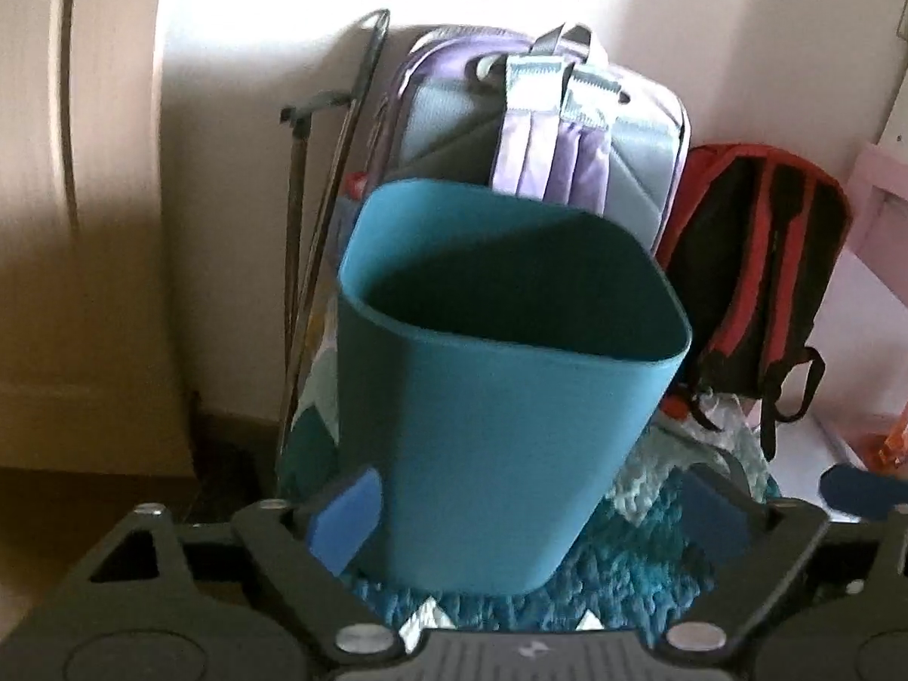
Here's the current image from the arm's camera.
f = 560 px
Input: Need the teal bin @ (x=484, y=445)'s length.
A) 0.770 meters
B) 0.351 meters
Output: B)
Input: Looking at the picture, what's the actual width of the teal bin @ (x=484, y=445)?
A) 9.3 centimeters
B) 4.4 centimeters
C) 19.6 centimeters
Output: C)
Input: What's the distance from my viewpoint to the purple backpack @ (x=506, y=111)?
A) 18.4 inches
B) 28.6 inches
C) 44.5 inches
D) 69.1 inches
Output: A)
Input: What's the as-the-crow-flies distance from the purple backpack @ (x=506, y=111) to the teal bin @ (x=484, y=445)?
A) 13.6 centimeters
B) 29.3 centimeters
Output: B)
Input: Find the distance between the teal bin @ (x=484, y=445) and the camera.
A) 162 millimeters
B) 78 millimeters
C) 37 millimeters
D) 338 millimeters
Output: D)
